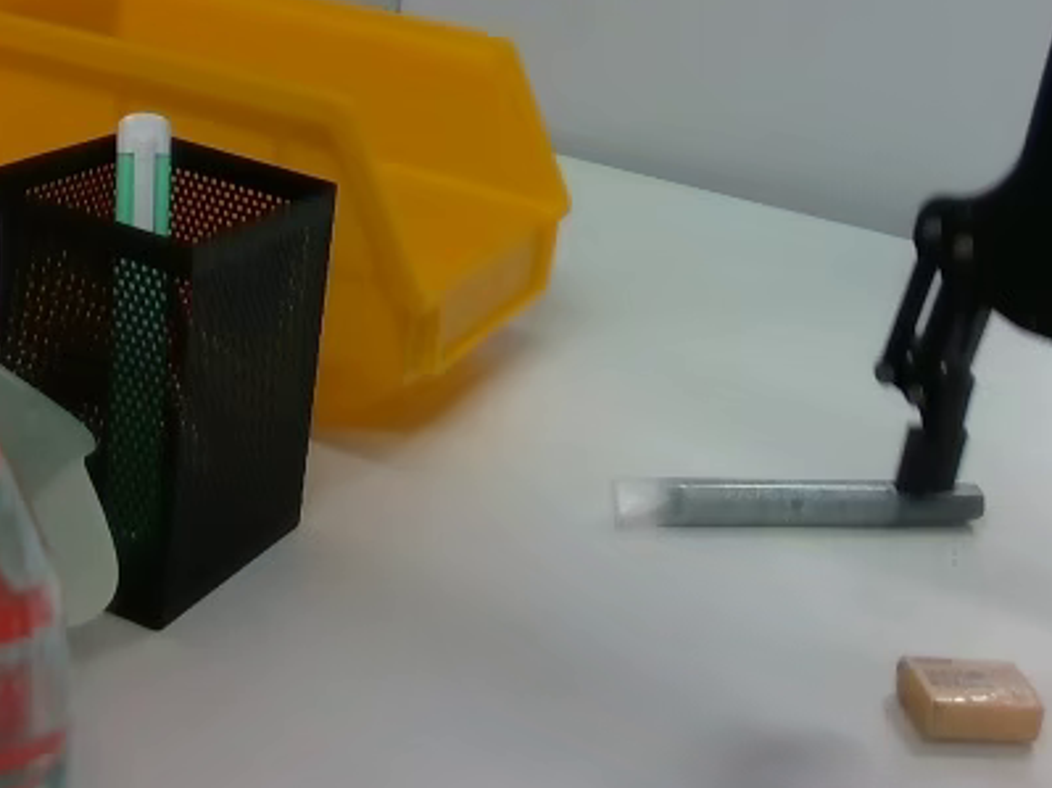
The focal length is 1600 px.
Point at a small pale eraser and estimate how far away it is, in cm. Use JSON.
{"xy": [958, 702], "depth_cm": 42.0}
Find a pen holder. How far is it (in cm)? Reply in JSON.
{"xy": [175, 336], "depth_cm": 39.9}
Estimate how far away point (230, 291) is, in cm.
41.0
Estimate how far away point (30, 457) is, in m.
0.401
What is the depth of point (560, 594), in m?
0.469
